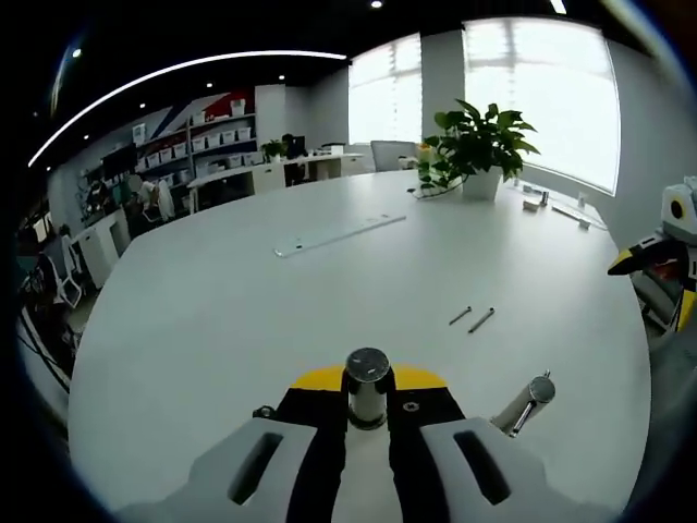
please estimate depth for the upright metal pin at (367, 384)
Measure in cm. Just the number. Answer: 9.5
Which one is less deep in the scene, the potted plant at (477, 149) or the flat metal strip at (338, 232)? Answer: flat metal strip
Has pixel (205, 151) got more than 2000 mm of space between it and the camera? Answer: Yes.
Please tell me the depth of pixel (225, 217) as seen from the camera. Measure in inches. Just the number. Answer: 23.3
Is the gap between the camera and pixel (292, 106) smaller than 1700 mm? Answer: No.
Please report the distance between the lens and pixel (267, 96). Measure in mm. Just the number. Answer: 3843
